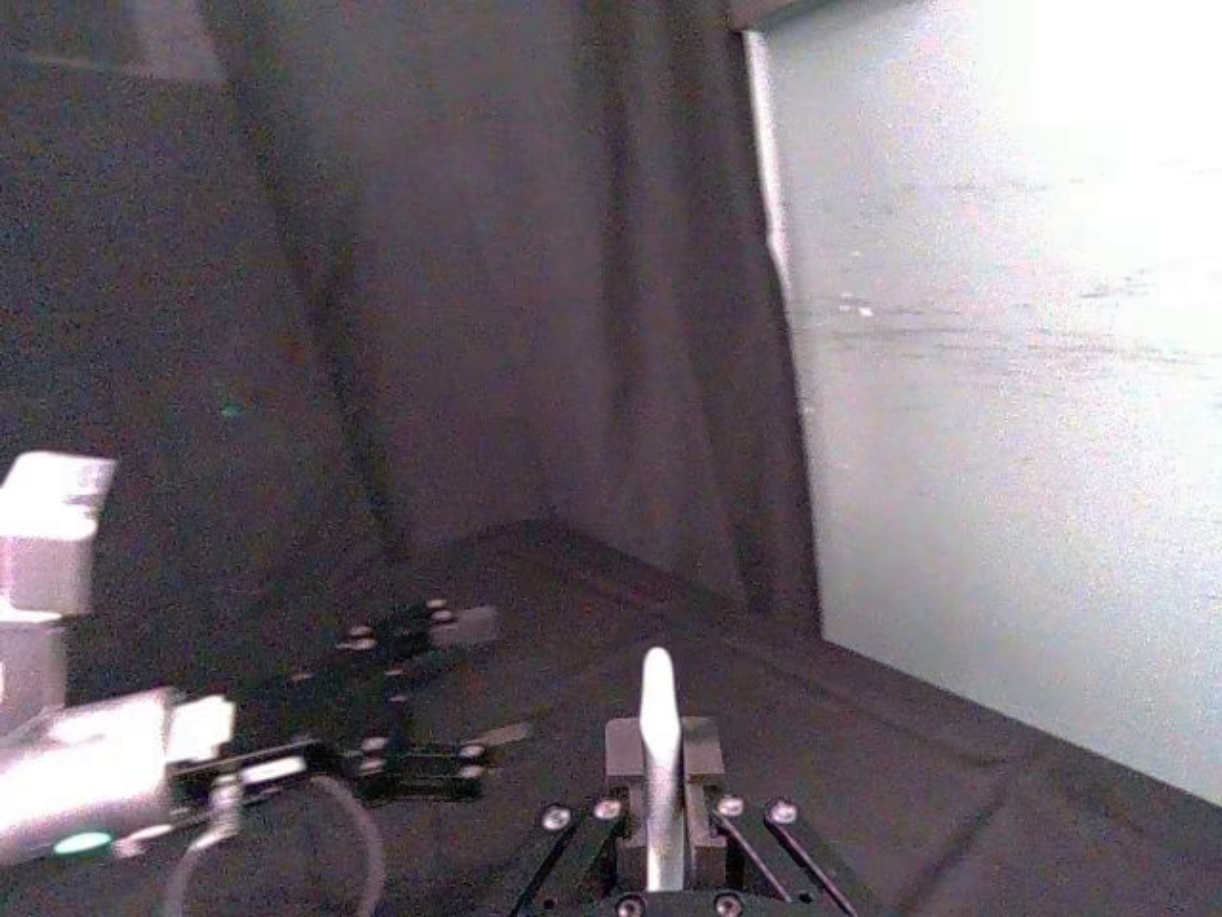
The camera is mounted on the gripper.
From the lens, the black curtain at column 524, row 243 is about 0.797 metres away.
